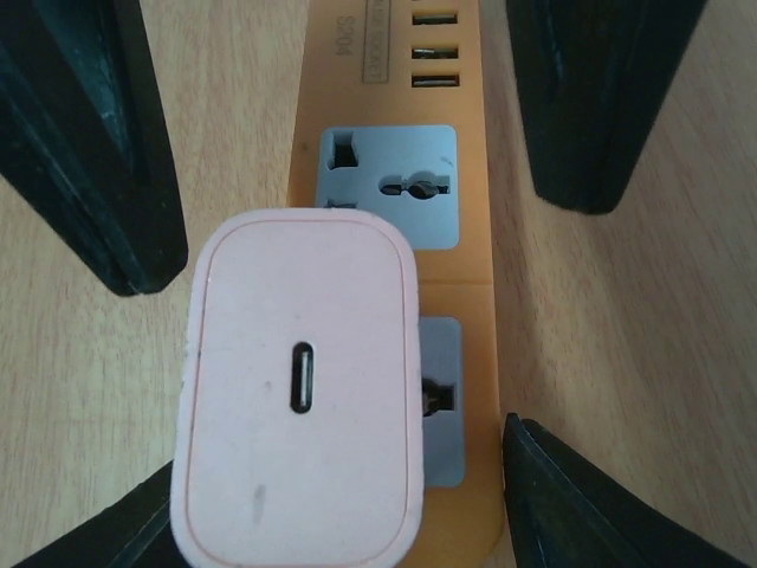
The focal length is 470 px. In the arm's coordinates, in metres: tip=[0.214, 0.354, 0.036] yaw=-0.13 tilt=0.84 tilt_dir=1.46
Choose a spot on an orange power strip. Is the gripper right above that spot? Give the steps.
Orange power strip: at (480, 178)
Going straight down, the gripper lands at: (378, 445)
Gap right in the image ≈ 0.024 m
Gap up in the image ≈ 0.060 m
Image right, in the arm's axes = (cos(yaw), sin(yaw)) = (cos(-0.13), sin(-0.13)) = (0.992, -0.130)
Image up, in the arm's axes = (-sin(yaw), cos(yaw)) = (0.130, 0.992)
Move = gap right · image right + gap up · image up = 0.024 · (0.992, -0.130) + 0.060 · (0.130, 0.992) = (0.032, 0.056) m
Target = tip + move = (0.214, 0.354) + (0.032, 0.056) = (0.246, 0.410) m
Distance to move = √(0.032² + 0.056²) = 0.064 m
Lined up (within 0.02 m)? 0.064 ≥ 0.02, so no
